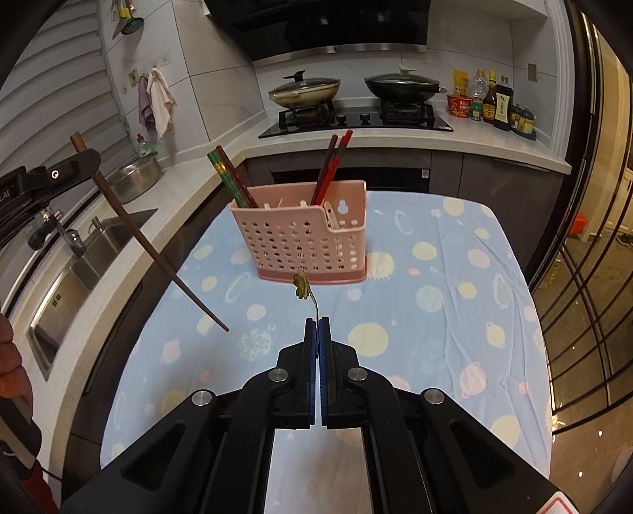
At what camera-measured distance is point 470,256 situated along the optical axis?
1.248ft

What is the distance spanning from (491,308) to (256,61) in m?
1.424

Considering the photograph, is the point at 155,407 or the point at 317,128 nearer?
the point at 155,407

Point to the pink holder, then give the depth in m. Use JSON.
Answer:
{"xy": [301, 237], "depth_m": 0.329}

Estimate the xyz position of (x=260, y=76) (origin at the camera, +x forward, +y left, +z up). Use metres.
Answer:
(1.038, 0.320, 1.055)

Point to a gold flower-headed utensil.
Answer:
(303,284)

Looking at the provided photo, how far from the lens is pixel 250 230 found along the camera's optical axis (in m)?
0.341

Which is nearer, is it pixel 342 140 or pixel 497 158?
pixel 342 140

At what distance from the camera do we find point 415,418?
0.063 metres

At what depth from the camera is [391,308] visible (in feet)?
1.115

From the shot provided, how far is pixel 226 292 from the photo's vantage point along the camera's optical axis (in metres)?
0.403

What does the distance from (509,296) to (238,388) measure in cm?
43.5

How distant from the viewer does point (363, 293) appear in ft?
1.200

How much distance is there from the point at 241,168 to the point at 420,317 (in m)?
0.795

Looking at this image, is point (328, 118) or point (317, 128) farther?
point (328, 118)

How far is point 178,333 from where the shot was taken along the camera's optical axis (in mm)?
356

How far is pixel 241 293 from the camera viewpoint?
399 mm

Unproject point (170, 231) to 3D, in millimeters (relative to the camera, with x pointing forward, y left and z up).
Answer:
(529, 367, 85)

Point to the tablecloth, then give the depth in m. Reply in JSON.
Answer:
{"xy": [435, 301], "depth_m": 0.335}

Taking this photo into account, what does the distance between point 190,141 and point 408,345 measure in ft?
3.375
